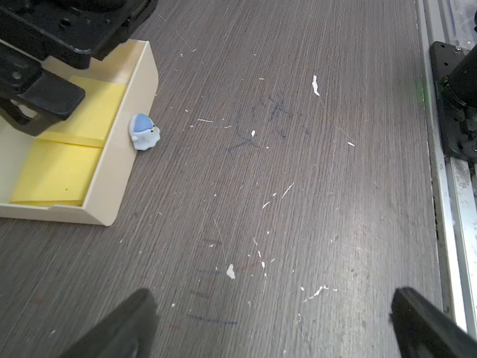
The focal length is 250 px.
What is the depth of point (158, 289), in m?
0.205
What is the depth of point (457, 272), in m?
0.245
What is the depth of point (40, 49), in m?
0.138
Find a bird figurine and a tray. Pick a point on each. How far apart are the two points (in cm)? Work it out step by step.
Bird figurine: pixel (144, 133), depth ≈ 23.6 cm
Tray: pixel (120, 161), depth ≈ 22.2 cm
Gap in the image plane ≈ 2.9 cm
Depth gap = 23.6 - 22.2 = 1.4 cm
Total distance = √(gap in the image plane² + depth gap²) = √(2.9² + 1.4²) = 3.2 cm
